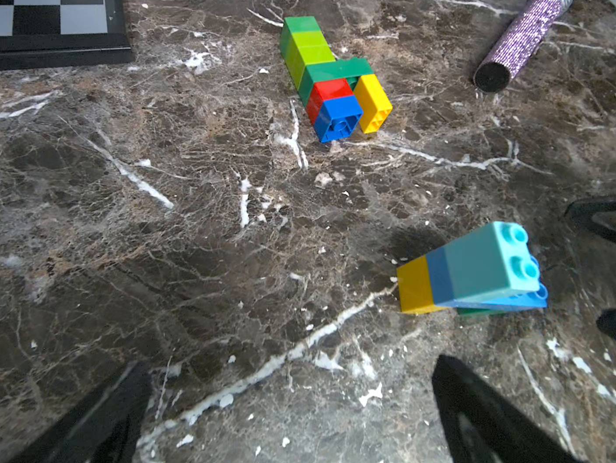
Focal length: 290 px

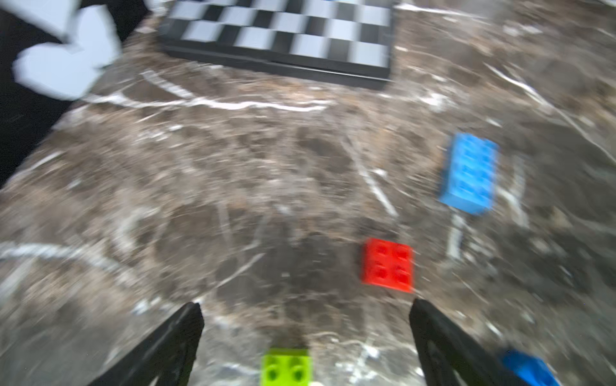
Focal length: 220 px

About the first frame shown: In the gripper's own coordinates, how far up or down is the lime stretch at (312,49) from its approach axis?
up: 8.4 cm
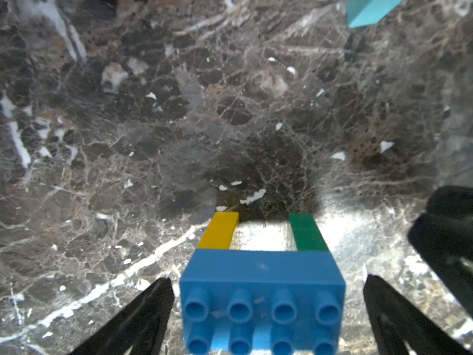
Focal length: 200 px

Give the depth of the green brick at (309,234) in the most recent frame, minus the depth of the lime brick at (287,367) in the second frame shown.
-3.2 cm
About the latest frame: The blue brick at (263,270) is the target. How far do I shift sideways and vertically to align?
left: 0.1 cm, up: 2.0 cm
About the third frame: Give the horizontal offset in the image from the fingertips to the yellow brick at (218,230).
left: 2.6 cm
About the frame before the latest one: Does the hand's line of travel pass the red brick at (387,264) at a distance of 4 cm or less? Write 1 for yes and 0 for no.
0
